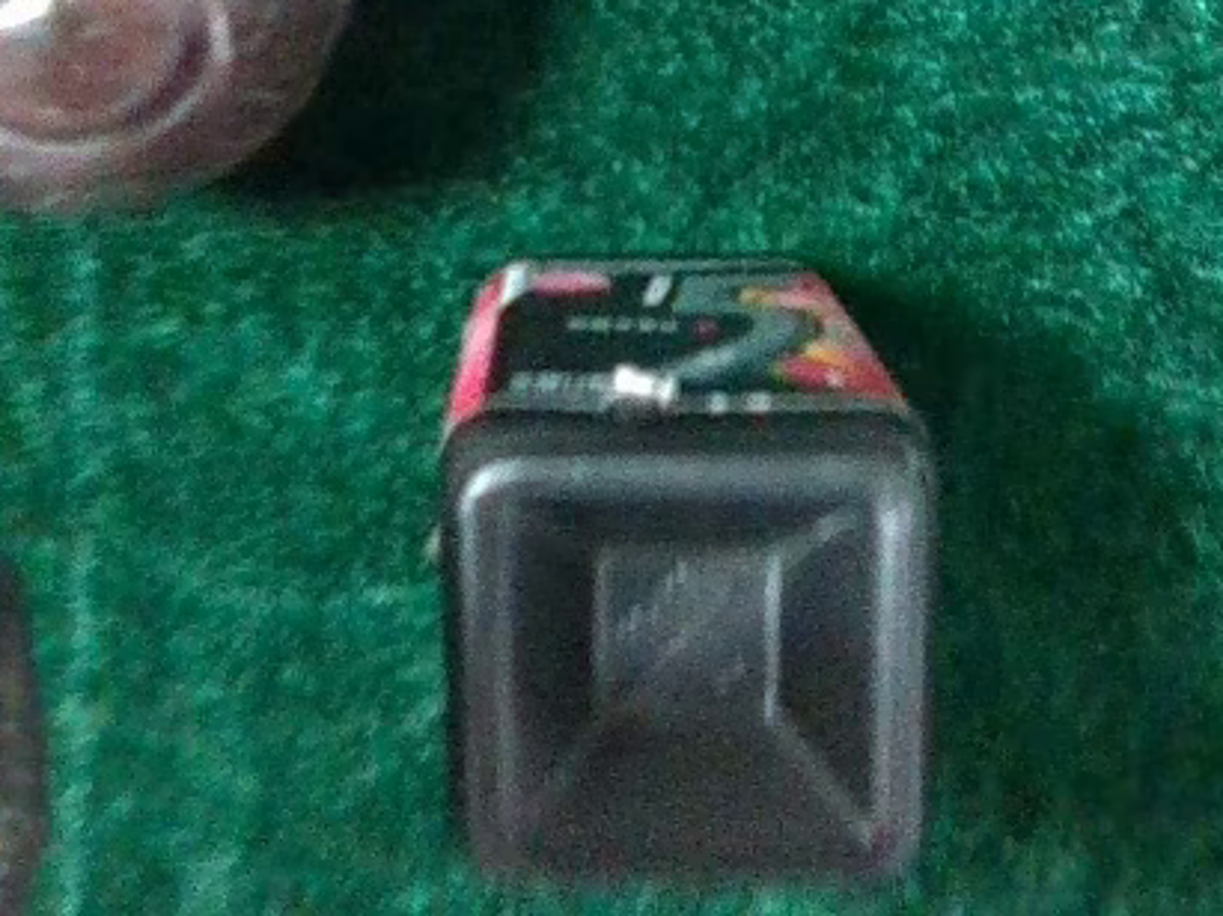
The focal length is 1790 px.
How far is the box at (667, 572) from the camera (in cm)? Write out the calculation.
Actual size ≈ 3.9 cm
Edge pixels: (441, 566), (931, 580)
Size in pixels = sqrt((931 - 441)^2 + (580 - 566)^2) = 490 px
Distance = focal length * actual size / size in pixels = 1790 * 3.9 / 490 = 14.2 cm
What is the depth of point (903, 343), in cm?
21.7
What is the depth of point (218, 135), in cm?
17.0
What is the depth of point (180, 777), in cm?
22.4
